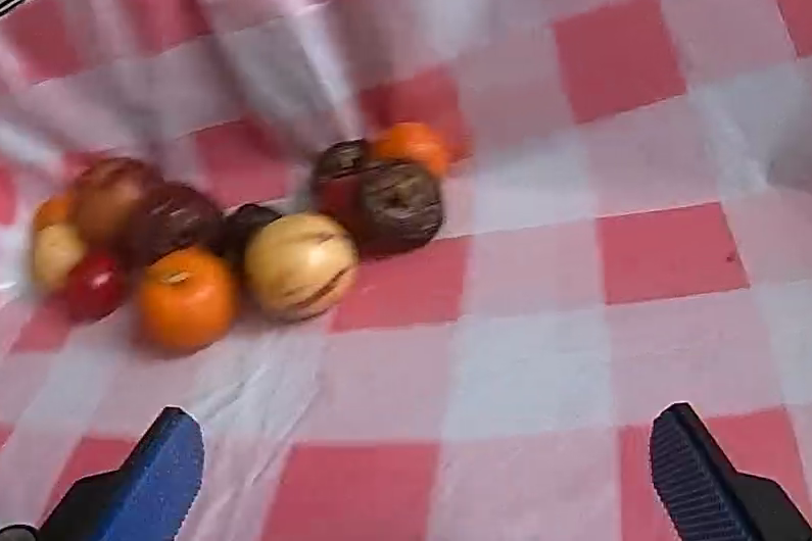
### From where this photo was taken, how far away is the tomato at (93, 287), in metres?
approximately 0.304 metres

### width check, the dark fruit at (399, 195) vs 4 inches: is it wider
no

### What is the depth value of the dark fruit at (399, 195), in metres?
approximately 0.271 metres

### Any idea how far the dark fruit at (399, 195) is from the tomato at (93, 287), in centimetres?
approximately 17.6 centimetres

